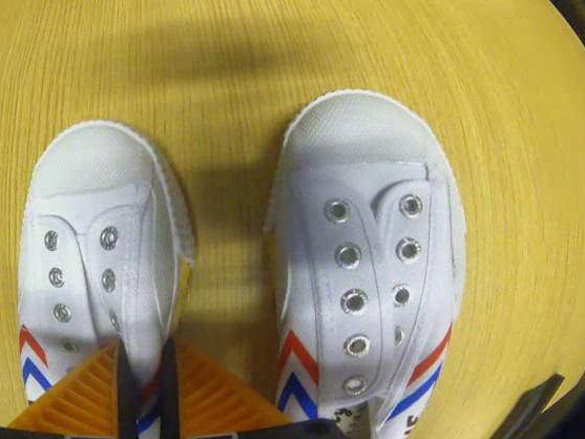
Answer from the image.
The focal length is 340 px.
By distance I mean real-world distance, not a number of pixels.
(1) Distance from point [233, 9] to point [83, 345]?
Solution: Approximately 23.3 cm.
(2) i need the depth for point [202, 294]
Solution: Approximately 16.4 cm.
(3) What is the distance between the camera and point [83, 345]?
Solution: Approximately 12.2 cm.
(4) From this vantage point, how far off is point [9, 123]?
Solution: Approximately 16.6 cm.
(5) Work out how far point [218, 85] is from the camera's viewpoint.
Solution: Approximately 17.4 cm.
(6) Quick one: depth of point [223, 322]?
Solution: Approximately 16.4 cm.
(7) Say how far point [207, 371] is from point [202, 294].
Solution: Approximately 5.6 cm.
